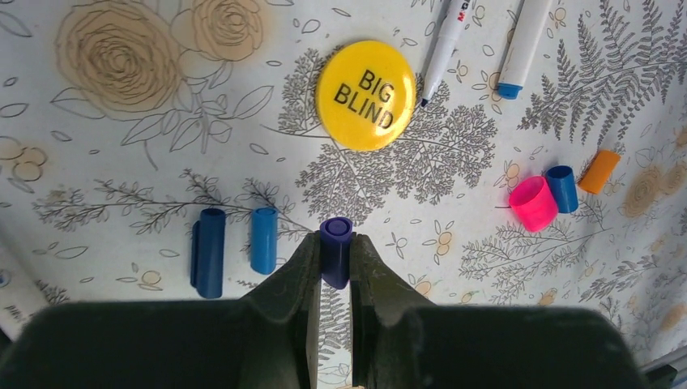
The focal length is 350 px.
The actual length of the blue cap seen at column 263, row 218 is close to 32 mm.
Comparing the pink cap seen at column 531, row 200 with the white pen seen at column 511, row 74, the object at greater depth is the pink cap.
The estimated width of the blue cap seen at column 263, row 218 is 12 mm.
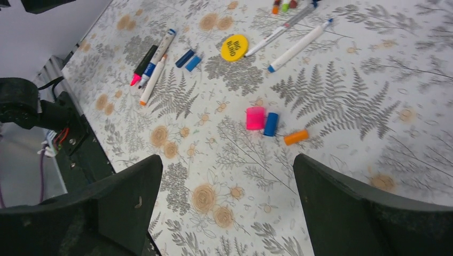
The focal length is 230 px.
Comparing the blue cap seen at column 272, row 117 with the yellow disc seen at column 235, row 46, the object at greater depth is the yellow disc.
